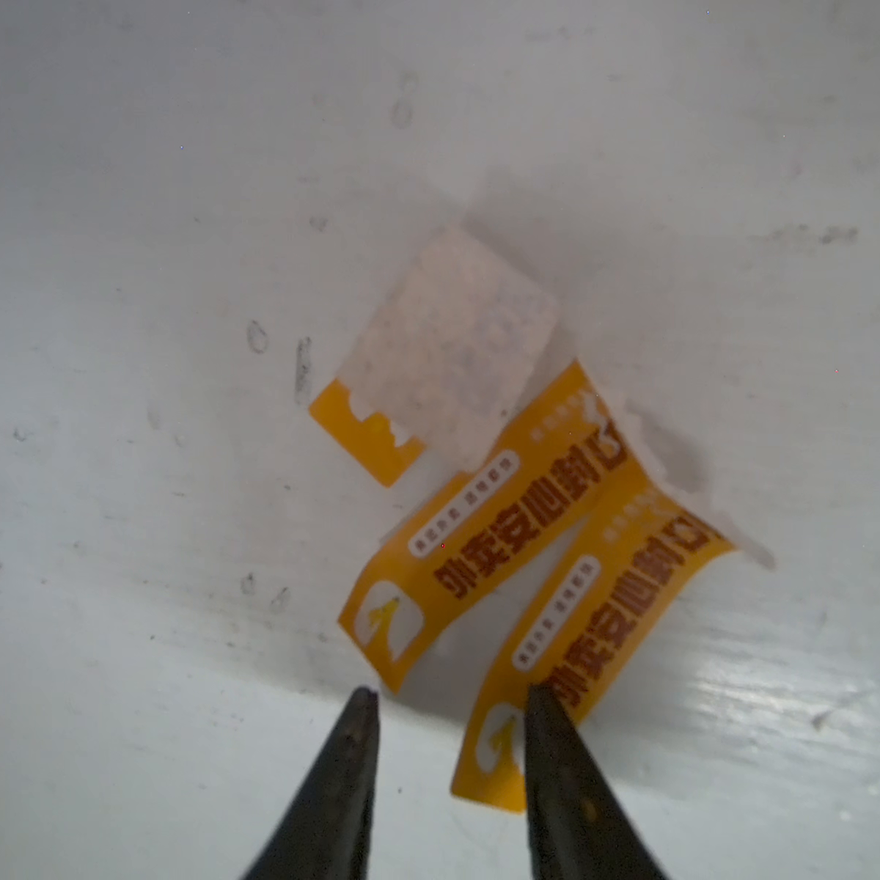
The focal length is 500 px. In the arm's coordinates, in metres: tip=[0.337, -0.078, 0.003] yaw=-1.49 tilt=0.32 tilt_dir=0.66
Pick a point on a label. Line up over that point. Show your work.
Label: at (644, 545)
Spot straight below the gripper: (451, 695)
Error right in the picture ~ 0.034 m
Error up in the picture ~ 0.033 m
Picture right, in the arm's axes = (cos(yaw), sin(yaw)) = (cos(-1.49), sin(-1.49)) = (0.081, -0.997)
Picture up, in the arm's axes = (-sin(yaw), cos(yaw)) = (0.997, 0.081)
Move = error right * picture right + error up * picture up = 0.034 * (0.081, -0.997) + 0.033 * (0.997, 0.081) = (0.036, -0.031) m
New position = tip + move = (0.337, -0.078) + (0.036, -0.031) = (0.373, -0.109) m
Distance to move = sqrt(0.036**2 + (-0.031)**2) = 0.048 m
Lined up already (within 0.02 m)? 0.048 >= 0.02, so no
